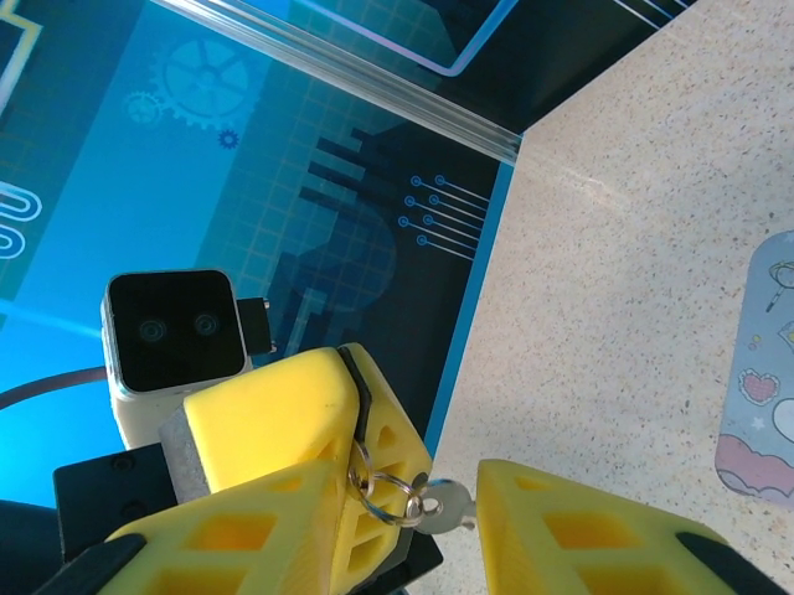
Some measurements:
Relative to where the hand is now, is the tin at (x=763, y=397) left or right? Right.
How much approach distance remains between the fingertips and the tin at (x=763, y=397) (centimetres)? Around 11.1 cm.
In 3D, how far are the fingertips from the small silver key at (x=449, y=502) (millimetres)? Around 10 mm.
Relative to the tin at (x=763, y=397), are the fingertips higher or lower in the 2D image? Lower.
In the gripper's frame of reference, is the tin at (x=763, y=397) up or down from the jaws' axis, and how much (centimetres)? 6.4 cm down.
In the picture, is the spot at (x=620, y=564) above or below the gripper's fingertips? Below.
